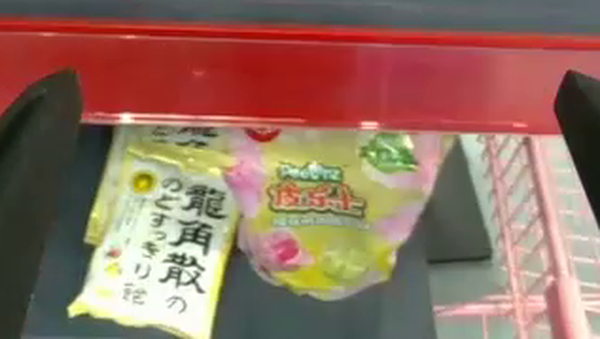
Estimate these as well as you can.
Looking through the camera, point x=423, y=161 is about 47.1 centimeters away.
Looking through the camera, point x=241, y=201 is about 52.5 centimeters away.
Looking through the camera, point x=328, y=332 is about 58.9 centimeters away.
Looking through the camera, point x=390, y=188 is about 48.3 centimeters away.
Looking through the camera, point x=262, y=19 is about 21.9 centimeters away.
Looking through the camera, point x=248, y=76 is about 22.7 centimeters away.
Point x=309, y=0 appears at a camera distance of 21.9 centimeters.
